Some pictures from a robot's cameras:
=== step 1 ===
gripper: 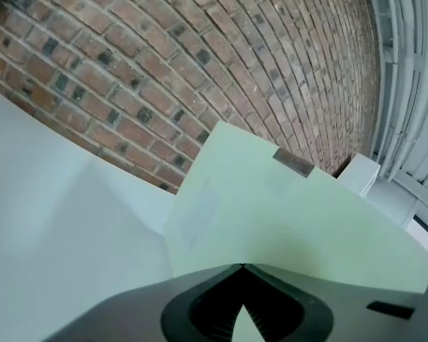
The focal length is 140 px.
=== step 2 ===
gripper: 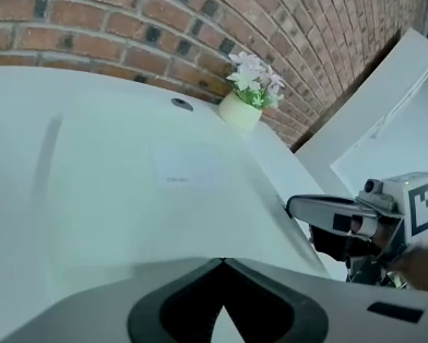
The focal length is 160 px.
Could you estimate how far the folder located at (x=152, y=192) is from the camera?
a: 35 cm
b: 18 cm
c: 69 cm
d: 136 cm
b
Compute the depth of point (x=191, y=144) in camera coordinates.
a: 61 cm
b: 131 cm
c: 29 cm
c
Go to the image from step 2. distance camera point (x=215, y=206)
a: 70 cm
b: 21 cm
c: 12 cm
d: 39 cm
b
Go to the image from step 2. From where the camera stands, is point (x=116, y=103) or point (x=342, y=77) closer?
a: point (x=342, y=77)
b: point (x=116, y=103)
b
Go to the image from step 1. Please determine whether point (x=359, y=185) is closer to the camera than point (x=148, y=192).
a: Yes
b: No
b
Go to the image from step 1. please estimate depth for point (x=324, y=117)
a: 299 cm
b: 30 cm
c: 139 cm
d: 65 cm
d
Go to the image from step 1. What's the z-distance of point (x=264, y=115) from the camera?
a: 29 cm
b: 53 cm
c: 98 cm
b
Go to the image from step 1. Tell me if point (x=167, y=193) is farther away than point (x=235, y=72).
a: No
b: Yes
b
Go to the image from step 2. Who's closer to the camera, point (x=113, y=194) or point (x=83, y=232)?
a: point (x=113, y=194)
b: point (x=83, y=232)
b
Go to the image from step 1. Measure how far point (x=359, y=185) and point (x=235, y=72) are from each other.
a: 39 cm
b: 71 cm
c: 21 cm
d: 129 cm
d
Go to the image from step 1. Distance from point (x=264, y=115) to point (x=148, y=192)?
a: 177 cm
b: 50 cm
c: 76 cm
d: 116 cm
b
